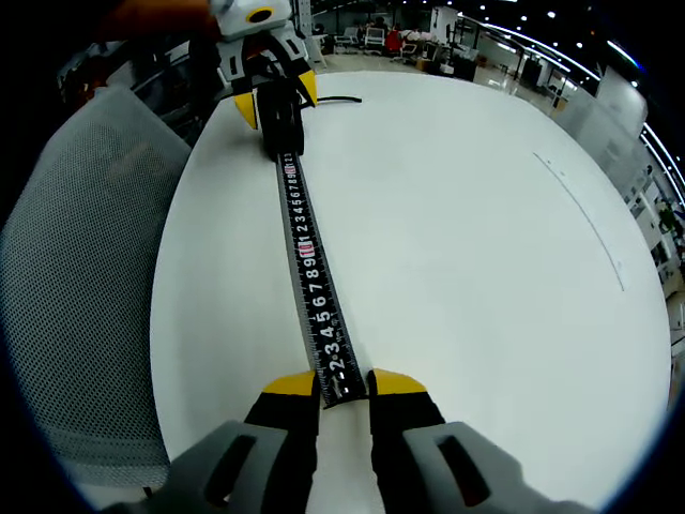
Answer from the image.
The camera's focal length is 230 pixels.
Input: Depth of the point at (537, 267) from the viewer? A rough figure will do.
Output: approximately 163 mm
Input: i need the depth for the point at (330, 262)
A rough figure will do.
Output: approximately 168 mm
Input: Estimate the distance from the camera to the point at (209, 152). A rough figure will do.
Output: approximately 260 mm
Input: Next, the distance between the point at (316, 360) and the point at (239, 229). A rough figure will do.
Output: approximately 134 mm
